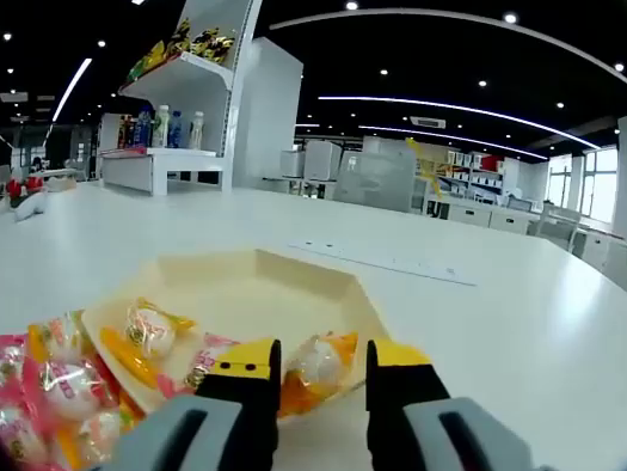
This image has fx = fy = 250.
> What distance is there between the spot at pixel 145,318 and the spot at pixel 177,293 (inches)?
I'd say 3.0 inches.
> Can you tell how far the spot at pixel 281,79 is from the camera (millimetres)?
Estimated at 2875 millimetres.
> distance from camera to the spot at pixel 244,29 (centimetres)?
The depth is 83.6 centimetres.
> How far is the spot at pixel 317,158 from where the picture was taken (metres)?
The depth is 2.435 metres.
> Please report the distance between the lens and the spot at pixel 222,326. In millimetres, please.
Depth: 176 millimetres.
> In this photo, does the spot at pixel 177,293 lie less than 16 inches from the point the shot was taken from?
Yes
